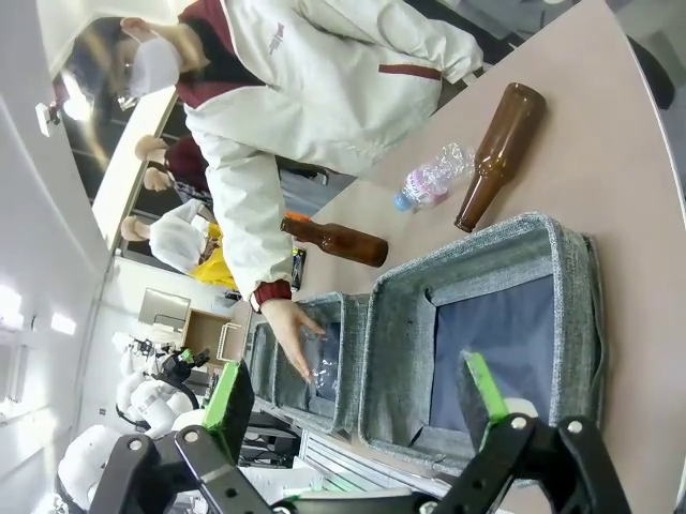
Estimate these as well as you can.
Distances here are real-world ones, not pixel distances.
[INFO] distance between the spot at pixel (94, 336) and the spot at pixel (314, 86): 578.9 cm
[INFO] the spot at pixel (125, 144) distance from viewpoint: 481.1 cm
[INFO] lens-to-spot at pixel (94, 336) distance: 492.9 cm
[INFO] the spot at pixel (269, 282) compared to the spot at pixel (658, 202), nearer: the spot at pixel (658, 202)
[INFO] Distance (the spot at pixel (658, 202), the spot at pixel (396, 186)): 50.7 cm
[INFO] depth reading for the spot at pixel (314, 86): 67.7 cm
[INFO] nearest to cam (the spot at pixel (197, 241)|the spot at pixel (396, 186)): the spot at pixel (396, 186)
